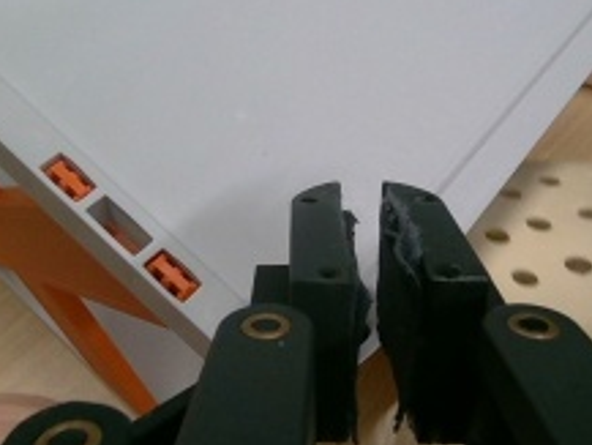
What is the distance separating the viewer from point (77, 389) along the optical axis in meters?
0.252

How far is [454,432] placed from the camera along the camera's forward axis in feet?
0.285

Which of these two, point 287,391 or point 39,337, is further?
point 39,337

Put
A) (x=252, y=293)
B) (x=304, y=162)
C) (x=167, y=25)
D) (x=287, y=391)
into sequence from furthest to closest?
(x=167, y=25)
(x=304, y=162)
(x=252, y=293)
(x=287, y=391)

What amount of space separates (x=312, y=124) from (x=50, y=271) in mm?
94

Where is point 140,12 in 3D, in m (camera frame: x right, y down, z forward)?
(-0.034, -0.046, 0.131)

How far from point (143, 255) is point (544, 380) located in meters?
0.068

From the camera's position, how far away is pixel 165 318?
0.353 feet

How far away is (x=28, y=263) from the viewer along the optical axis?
181mm

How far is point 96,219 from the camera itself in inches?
4.27

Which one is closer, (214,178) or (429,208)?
(429,208)

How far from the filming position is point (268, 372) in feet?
0.219

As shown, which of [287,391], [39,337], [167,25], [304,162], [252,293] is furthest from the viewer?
[39,337]

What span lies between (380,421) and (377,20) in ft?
0.581

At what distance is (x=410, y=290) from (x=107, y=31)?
88mm

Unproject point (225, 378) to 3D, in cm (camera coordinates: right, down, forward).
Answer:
(-0.8, 1.7, 6.6)

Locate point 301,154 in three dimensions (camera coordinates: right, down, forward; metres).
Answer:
(0.001, -0.013, 0.116)

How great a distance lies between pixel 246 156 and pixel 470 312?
6.0 centimetres

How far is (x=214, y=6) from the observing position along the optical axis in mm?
137

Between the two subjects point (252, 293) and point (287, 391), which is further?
point (252, 293)

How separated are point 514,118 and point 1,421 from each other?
0.705 ft

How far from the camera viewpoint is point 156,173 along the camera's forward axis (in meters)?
0.115

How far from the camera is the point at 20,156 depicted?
108 mm
